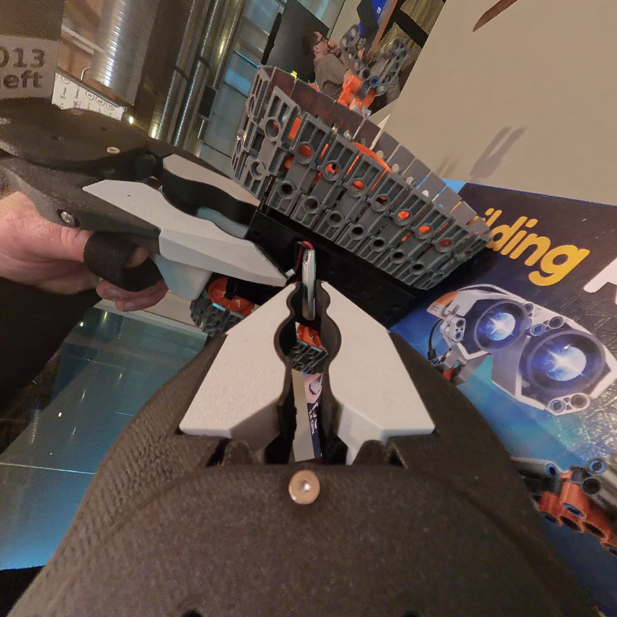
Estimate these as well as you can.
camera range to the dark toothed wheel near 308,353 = 7.6 in
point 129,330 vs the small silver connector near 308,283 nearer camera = The small silver connector near 308,283
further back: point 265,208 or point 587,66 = Point 587,66
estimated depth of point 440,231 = 4.8 in
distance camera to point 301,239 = 5.4 in
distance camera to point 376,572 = 1.6 in
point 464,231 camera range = 4.6 in
